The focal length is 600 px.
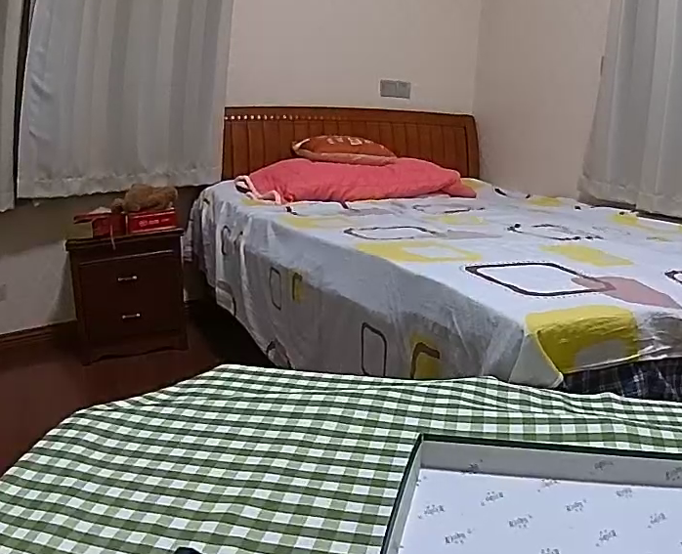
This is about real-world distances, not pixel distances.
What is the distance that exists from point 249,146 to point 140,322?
0.896 m

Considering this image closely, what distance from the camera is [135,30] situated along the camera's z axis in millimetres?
2250

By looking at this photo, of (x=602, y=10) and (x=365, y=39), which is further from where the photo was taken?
(x=365, y=39)

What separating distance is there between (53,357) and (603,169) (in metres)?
2.325

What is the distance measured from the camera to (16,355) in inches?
89.10

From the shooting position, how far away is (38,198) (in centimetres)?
220.2

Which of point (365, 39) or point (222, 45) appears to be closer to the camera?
point (222, 45)

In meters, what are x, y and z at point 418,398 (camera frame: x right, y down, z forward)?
(0.089, 0.140, 0.685)

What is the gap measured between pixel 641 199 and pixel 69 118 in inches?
87.69

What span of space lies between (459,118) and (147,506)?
2.884 meters

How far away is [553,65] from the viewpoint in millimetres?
2587

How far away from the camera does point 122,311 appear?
2207mm

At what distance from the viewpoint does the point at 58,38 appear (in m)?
2.081

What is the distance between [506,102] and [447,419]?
8.518 ft

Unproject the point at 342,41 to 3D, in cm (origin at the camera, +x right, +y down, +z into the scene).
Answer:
(-3.5, -114.5, 278.2)

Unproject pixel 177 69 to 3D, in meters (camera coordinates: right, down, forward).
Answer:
(-0.707, -0.874, 2.365)

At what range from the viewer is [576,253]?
4.228 ft

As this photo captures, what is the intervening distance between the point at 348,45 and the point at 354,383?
2.393m

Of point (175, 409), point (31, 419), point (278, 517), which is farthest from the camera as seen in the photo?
point (31, 419)

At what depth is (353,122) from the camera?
9.242 ft

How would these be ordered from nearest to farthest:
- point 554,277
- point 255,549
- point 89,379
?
point 255,549, point 554,277, point 89,379

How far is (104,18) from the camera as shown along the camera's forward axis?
217.0cm

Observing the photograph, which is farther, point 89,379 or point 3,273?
point 3,273
